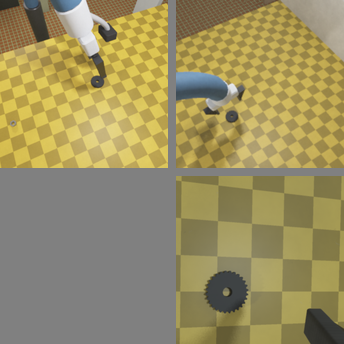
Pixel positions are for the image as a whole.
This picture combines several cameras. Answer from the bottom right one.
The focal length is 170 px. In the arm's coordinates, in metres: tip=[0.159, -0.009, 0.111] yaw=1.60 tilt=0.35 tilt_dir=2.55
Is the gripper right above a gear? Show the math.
Gear: pixel (234, 295)
Going straight down, the gripper lands at: (220, 299)
Offset right in the picture ≈ 0.017 m
Offset up in the picture ≈ 0.005 m
Picture right, in the arm's axes = (cos(yaw), sin(yaw)) = (cos(1.60), sin(1.60)) = (-0.029, 1.000)
Picture up, in the arm's axes = (-sin(yaw), cos(yaw)) = (-1.000, -0.029)
Move = offset right * picture right + offset up * picture up = 0.017 * (-0.029, 1.000) + 0.005 * (-1.000, -0.029) = (-0.005, 0.017) m
New position = tip + move = (0.159, -0.009) + (-0.005, 0.017) = (0.154, 0.008) m
Length of the move = sqrt((-0.005)^2 + 0.017^2) = 0.018 m
Lined up (within 0.02 m)? 0.018 < 0.02, so yes
